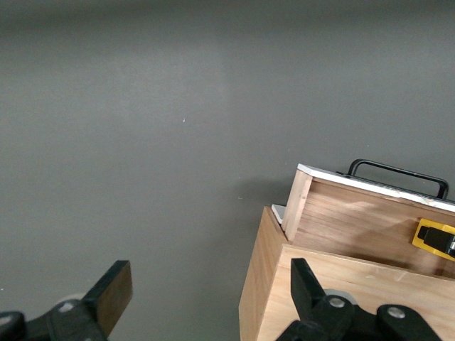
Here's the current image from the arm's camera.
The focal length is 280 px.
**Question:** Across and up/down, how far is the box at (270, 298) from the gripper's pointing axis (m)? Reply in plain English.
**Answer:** The in-plane displacement from the gripper axis to the box at (270, 298) amounts to 0.072 m to the right and 0.151 m down.

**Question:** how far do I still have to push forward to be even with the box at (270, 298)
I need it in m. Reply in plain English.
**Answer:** Along the tool axis, the box at (270, 298) sits beyond the tool tip by 0.242 m.

